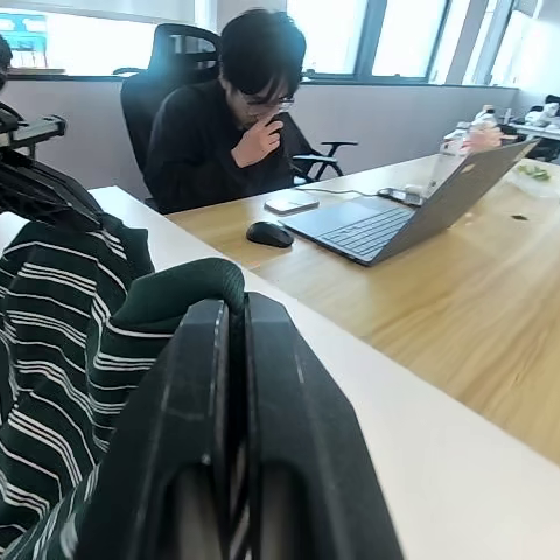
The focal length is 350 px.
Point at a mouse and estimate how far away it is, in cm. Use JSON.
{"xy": [271, 233], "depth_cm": 73.7}
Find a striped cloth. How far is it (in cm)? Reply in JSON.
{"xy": [57, 341], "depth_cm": 22.9}
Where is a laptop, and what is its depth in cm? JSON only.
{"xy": [369, 230], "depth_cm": 80.7}
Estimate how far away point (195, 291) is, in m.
0.11
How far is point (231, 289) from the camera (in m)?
0.10
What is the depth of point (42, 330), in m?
0.23
